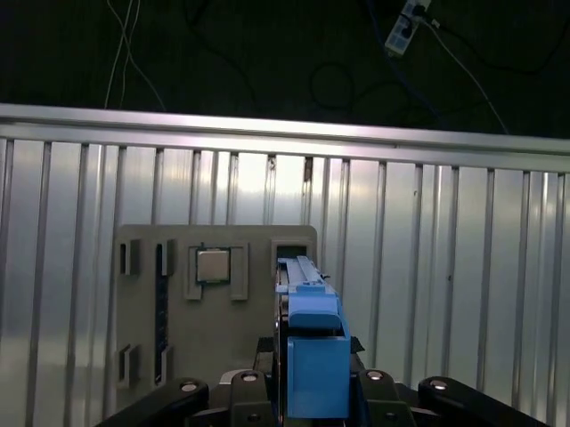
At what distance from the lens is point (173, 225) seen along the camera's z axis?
1.206 feet

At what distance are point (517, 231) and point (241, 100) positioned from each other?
100.7cm

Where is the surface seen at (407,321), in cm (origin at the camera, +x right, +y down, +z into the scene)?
(13.4, 11.2, 37.9)

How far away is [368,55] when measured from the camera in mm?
1218

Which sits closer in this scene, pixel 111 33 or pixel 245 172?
pixel 245 172

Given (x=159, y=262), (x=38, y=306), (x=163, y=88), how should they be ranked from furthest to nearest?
1. (x=163, y=88)
2. (x=38, y=306)
3. (x=159, y=262)

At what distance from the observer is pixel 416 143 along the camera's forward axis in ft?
1.257

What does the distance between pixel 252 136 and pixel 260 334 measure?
0.690 ft

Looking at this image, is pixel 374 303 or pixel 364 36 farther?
pixel 364 36

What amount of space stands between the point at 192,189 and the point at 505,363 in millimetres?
388

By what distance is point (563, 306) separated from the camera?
0.383m

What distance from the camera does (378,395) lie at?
4.03 inches

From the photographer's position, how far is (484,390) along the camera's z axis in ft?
1.240

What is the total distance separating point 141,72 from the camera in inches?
47.55

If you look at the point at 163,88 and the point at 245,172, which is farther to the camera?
the point at 163,88

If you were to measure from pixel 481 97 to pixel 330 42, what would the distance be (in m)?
0.564

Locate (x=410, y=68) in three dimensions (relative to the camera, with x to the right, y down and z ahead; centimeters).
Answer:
(44.4, -52.1, 122.4)

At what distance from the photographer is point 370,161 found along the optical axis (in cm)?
38.3

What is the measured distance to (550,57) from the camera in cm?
124.6

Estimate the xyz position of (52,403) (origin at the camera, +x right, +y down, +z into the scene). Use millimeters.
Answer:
(-244, 197, 370)

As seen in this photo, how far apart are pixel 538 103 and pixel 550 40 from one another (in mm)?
232

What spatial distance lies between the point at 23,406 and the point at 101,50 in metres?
1.198

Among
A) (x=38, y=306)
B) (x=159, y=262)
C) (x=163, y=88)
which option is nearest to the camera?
(x=159, y=262)
